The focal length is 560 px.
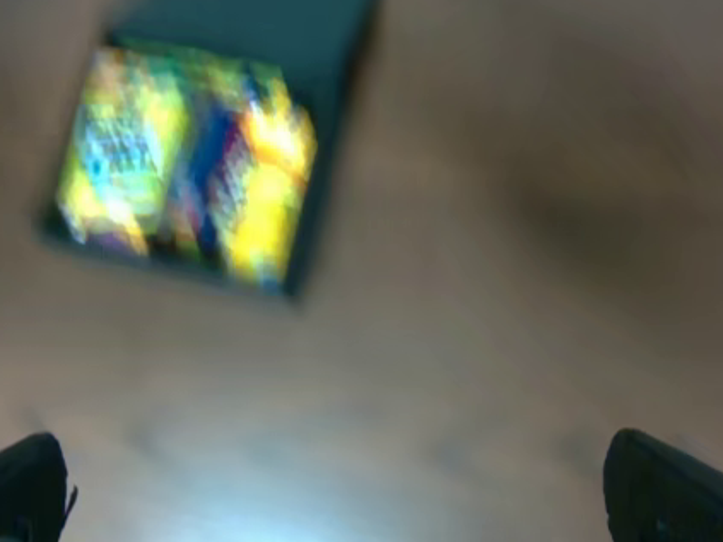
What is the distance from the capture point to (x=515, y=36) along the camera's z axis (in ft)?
1.643

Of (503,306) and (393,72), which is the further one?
(393,72)

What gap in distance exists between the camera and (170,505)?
0.421 m

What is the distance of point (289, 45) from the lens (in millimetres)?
427

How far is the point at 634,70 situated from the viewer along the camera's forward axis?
48.7cm

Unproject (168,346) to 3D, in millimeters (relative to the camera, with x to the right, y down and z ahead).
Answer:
(-160, 62, 451)

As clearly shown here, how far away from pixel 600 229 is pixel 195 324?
1.108ft

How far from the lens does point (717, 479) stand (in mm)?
76

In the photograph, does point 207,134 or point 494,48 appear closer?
point 207,134

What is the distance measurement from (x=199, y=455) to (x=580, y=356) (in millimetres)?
305

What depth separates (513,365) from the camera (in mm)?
433

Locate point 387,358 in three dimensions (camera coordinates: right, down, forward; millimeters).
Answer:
(20, 69, 440)

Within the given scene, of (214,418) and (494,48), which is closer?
(214,418)

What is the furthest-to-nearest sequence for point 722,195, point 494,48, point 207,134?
point 494,48, point 722,195, point 207,134

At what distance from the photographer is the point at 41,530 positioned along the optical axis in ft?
0.280

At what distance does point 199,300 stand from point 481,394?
24.0 centimetres

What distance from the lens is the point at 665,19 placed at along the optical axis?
49.6 cm

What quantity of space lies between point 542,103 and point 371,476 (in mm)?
339

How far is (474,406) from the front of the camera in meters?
0.427

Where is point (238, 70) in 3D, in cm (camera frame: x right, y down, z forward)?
(-9.5, -15.4, 42.2)

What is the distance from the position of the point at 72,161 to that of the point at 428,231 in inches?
11.43

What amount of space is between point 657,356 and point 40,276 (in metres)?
0.512

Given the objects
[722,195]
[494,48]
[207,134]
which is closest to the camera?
[207,134]
